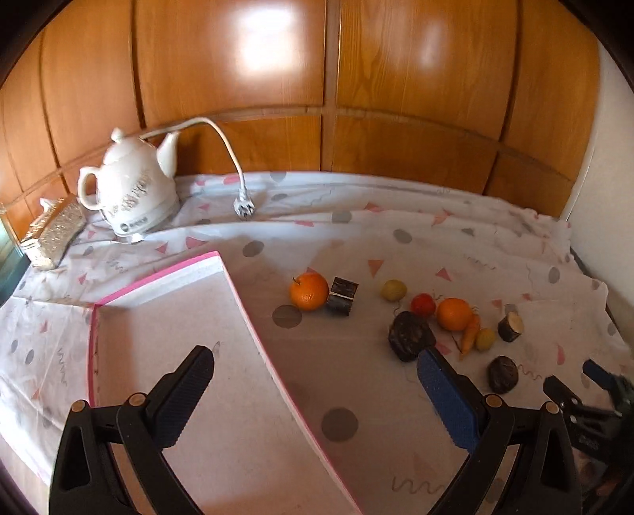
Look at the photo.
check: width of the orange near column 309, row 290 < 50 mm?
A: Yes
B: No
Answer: A: Yes
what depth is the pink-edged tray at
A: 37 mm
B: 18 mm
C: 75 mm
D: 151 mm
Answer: D: 151 mm
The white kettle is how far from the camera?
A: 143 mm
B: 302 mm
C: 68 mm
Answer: B: 302 mm
